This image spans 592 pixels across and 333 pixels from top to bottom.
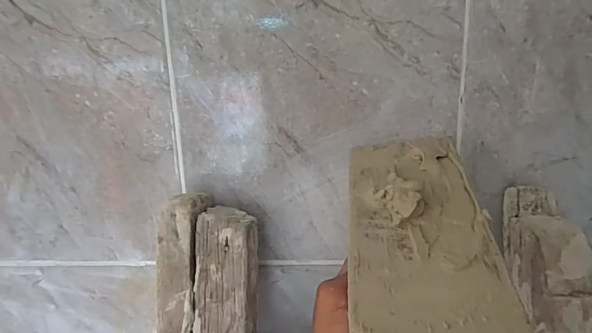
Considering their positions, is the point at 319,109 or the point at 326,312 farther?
the point at 319,109

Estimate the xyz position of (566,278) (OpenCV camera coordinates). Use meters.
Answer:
(0.205, 0.086, 0.305)

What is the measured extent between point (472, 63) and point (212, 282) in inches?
11.12

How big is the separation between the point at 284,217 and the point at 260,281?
0.072 m

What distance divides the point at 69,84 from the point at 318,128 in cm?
22.9

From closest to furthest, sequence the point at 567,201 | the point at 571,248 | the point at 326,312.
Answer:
the point at 326,312, the point at 571,248, the point at 567,201

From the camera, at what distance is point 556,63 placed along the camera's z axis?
336mm

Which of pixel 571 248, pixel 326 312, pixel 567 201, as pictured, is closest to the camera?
pixel 326 312

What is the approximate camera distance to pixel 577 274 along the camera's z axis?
0.307m

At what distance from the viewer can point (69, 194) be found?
0.371 m

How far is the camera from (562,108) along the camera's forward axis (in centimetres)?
34.0

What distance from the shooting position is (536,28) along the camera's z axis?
1.082ft

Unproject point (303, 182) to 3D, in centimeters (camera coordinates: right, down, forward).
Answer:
(0.7, 1.5, 36.1)

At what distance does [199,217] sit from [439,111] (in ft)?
0.738

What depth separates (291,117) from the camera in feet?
1.147

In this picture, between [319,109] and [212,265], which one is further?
[319,109]

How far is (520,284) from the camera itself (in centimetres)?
32.9

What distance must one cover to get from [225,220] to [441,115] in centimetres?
20.6

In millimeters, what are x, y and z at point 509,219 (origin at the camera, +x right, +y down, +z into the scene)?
(184, 47, 347)

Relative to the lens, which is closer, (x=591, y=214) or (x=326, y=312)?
(x=326, y=312)

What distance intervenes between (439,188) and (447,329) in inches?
4.25

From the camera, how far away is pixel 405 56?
0.336 meters

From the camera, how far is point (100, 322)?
0.399m
